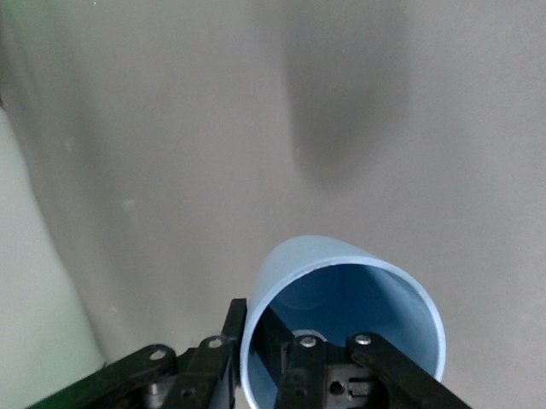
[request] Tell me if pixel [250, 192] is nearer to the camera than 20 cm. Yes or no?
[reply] No.
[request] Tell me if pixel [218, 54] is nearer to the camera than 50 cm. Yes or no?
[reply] Yes.
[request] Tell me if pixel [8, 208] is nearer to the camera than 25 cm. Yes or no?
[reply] No.
